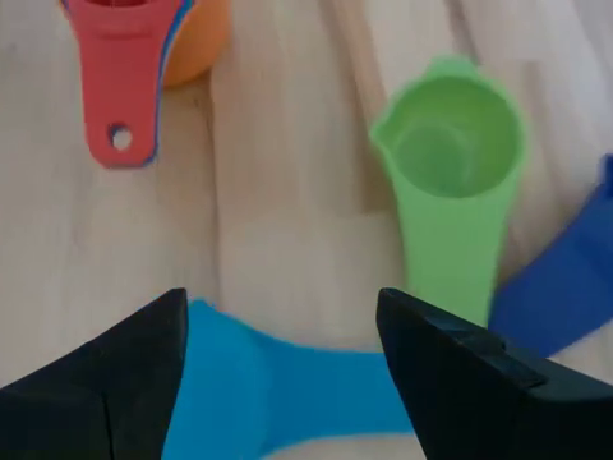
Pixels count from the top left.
If a reach ended at the handle located at x=123, y=32 instead of the green cup located at x=447, y=134, which way must the arm go to fix it, right or left? -> Right.
To tow the handle located at x=123, y=32 further from the centre of the photo, which side of it should the rope be tied to, right or left? -> Left.
